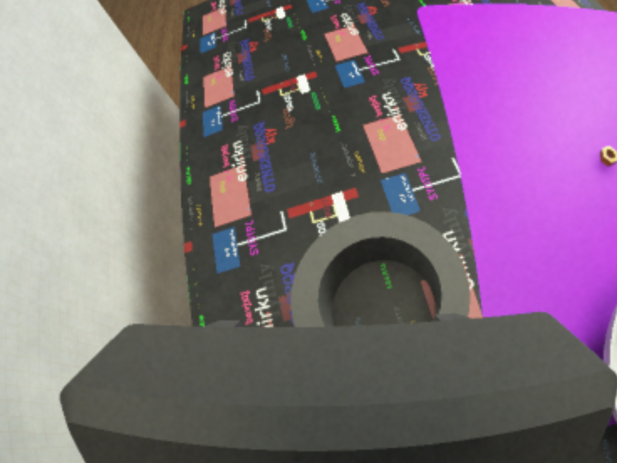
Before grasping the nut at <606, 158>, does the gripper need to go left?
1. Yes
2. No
2
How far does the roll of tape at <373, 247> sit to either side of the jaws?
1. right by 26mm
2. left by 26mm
1
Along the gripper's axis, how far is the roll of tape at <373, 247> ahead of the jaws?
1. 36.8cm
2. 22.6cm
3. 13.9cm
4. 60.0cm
3
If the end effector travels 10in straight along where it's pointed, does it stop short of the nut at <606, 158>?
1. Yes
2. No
2
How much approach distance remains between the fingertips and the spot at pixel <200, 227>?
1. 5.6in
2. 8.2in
2
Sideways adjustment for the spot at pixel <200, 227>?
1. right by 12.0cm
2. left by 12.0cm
2
